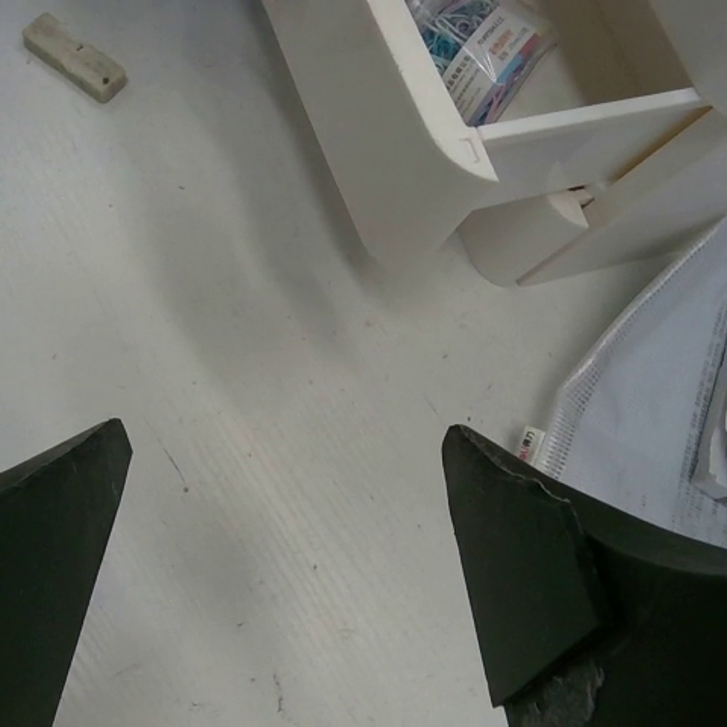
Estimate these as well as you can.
[request] If I slice the image with a vertical cut through the gripper, which piece, left or right, would not contain the small beige block @ [88, 67]?
[reply] Right.
[request] To turn away from the small beige block @ [88, 67], should the wrist camera pan right or left?
[reply] Right.
